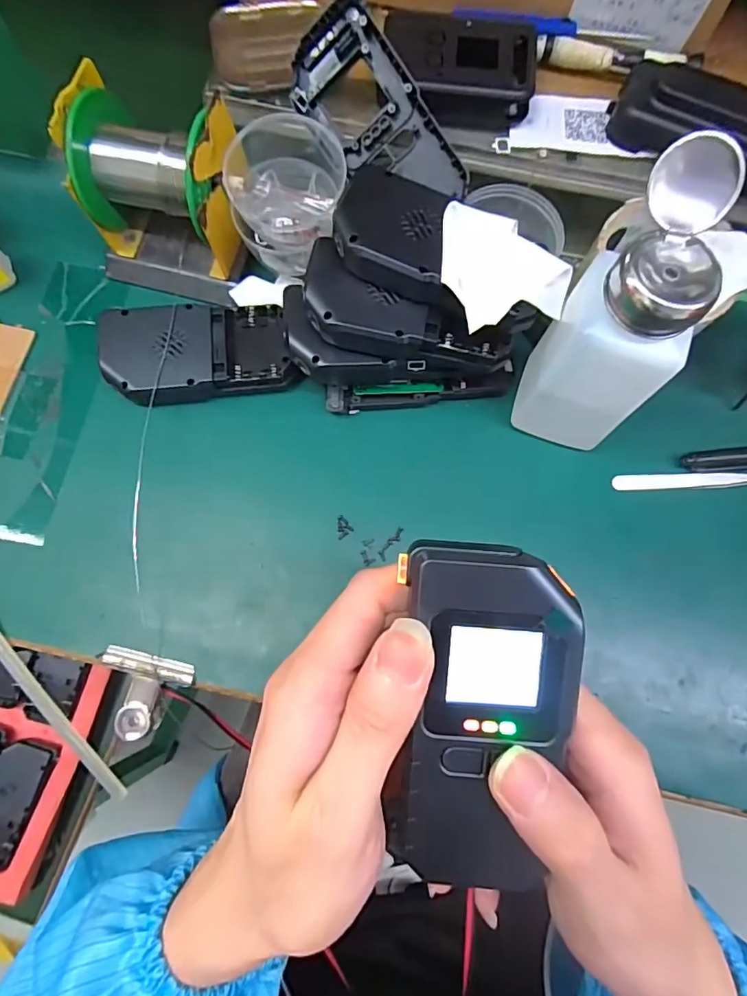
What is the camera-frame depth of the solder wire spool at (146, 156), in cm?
30.3
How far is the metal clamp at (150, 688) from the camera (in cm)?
28.1
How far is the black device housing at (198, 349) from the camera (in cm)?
31.4
